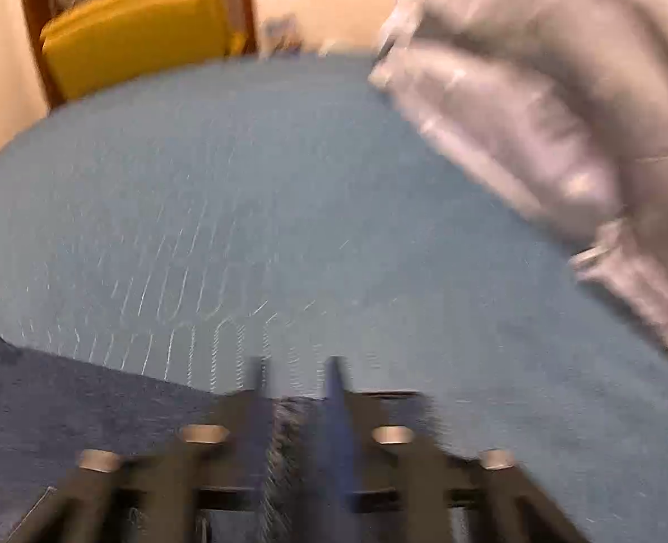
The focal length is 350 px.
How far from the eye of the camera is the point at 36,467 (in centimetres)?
11.7

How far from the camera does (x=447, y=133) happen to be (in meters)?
0.453

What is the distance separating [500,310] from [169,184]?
1.279 ft

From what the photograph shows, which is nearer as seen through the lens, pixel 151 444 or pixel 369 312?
pixel 151 444

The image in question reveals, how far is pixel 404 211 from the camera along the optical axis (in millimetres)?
338

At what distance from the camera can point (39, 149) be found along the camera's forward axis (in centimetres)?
63.5

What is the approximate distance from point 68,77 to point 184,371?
5.683 ft

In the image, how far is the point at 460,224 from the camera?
1.058ft

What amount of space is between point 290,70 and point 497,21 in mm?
762

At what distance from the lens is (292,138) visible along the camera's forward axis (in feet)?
1.575

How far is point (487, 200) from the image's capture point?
14.12 inches

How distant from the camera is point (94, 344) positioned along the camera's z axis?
216mm

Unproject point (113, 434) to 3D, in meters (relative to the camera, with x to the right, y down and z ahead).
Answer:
(-0.114, 0.086, 0.141)

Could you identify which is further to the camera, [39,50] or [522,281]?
[39,50]

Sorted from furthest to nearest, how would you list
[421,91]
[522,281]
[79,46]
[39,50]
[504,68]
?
[39,50] → [79,46] → [421,91] → [504,68] → [522,281]

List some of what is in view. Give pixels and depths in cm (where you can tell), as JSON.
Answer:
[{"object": "yellow chair", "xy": [139, 24], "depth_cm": 101.0}, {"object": "jeans", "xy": [10, 417], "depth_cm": 13.1}, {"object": "crumpled grey blanket", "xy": [570, 79]}]

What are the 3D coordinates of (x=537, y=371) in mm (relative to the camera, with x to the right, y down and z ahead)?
(143, 67, 205)

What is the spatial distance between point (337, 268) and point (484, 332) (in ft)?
0.408
